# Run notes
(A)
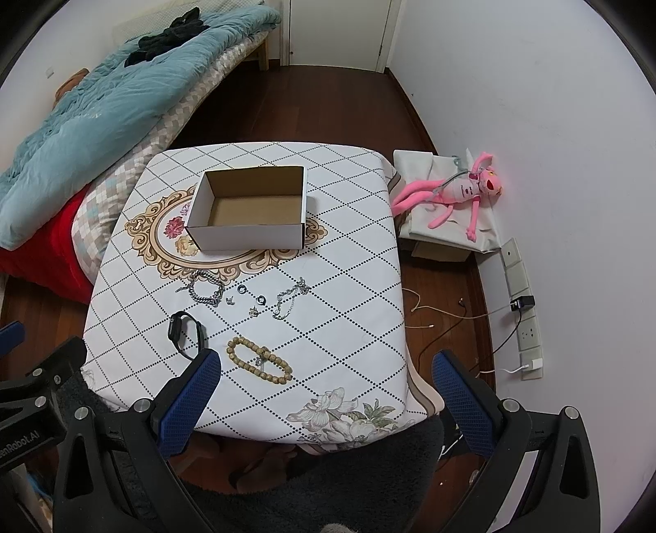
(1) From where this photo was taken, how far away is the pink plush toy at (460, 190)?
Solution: 73.8 cm
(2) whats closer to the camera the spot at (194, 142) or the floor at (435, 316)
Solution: the floor at (435, 316)
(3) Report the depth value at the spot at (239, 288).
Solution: 36.3 cm
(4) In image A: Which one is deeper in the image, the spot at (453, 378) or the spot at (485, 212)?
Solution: the spot at (485, 212)
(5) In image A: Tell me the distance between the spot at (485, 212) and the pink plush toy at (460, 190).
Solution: 11.6 cm
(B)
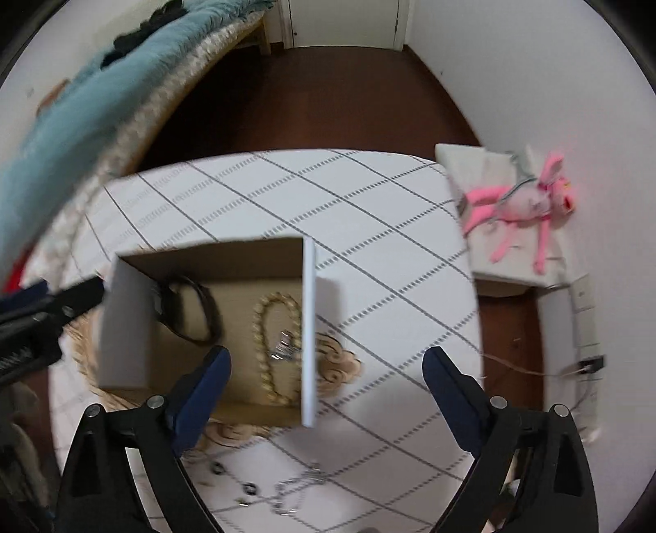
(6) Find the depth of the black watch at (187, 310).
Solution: 21.5 cm
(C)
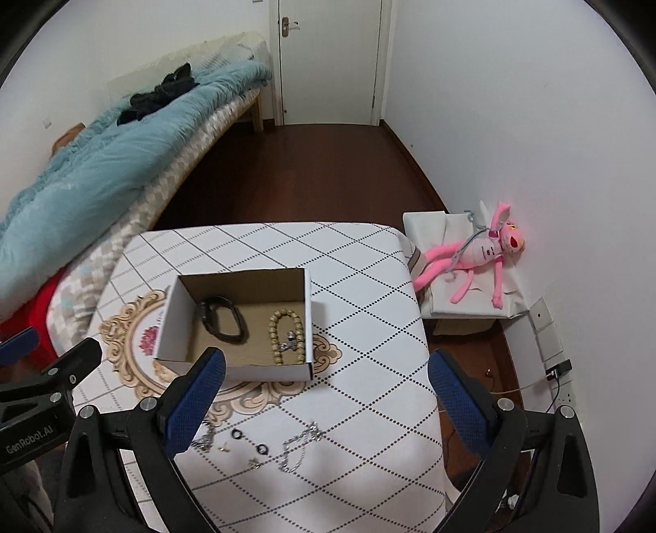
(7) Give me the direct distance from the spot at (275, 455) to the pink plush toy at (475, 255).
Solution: 73.1 cm
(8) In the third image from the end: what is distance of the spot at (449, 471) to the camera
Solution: 64.9 cm
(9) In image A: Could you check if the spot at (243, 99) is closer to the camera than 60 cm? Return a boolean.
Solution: false
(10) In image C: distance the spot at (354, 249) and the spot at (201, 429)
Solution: 35.1 cm
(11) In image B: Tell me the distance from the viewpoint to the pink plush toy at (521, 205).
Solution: 47.7 cm
